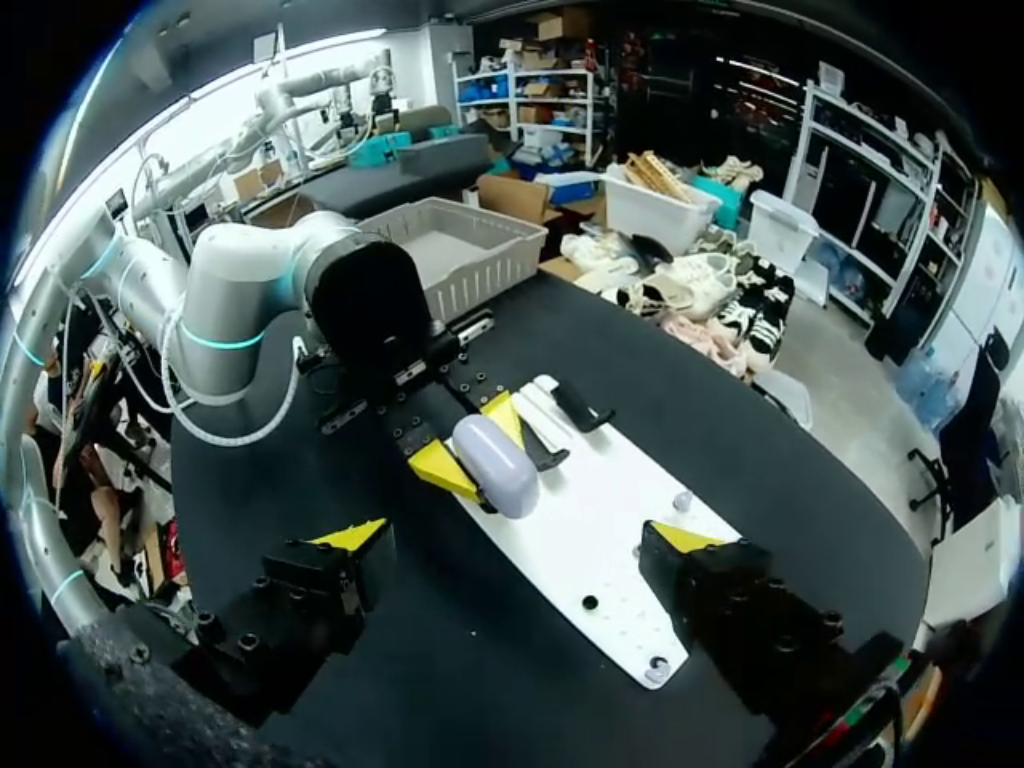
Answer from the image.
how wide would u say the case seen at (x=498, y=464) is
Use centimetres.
About 2.6 cm.
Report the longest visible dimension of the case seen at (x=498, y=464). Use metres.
About 0.053 m.
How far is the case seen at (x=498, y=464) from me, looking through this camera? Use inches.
About 5.7 in.
